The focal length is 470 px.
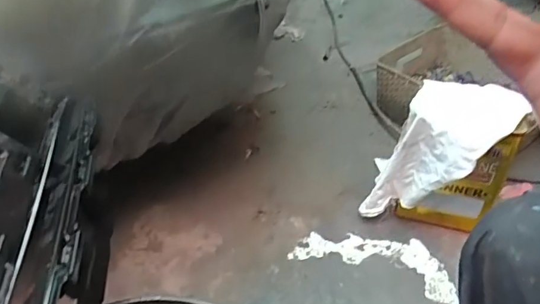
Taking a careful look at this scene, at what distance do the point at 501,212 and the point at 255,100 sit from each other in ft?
2.524

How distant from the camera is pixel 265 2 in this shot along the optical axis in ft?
1.952

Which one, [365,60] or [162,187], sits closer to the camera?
[162,187]

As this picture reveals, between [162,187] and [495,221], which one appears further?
[162,187]

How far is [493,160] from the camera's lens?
720mm

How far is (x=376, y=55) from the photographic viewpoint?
120.5 centimetres

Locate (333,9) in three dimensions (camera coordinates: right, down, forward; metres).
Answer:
(0.178, -0.402, 1.332)

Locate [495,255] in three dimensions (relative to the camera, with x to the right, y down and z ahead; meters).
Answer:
(0.176, 0.081, 0.367)

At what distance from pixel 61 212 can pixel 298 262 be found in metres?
0.521

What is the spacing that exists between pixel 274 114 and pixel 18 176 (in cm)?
74.9

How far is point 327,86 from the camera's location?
1126mm

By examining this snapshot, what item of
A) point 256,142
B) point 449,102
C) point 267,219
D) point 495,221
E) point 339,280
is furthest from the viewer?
point 256,142

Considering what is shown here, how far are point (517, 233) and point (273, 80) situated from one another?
843 mm

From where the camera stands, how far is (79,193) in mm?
390

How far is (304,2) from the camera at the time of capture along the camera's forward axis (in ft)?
4.446

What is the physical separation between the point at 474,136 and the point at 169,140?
46.9cm

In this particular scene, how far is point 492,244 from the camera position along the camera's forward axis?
14.56 inches

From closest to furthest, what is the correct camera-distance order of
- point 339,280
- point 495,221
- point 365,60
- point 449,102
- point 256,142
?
point 495,221
point 449,102
point 339,280
point 256,142
point 365,60

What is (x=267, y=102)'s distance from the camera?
1093 mm

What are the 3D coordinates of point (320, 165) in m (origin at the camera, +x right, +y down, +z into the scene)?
(0.105, 0.027, 0.976)

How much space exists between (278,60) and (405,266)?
598 millimetres

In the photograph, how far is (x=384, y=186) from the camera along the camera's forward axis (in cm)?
81.4

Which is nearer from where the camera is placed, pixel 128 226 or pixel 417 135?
pixel 417 135
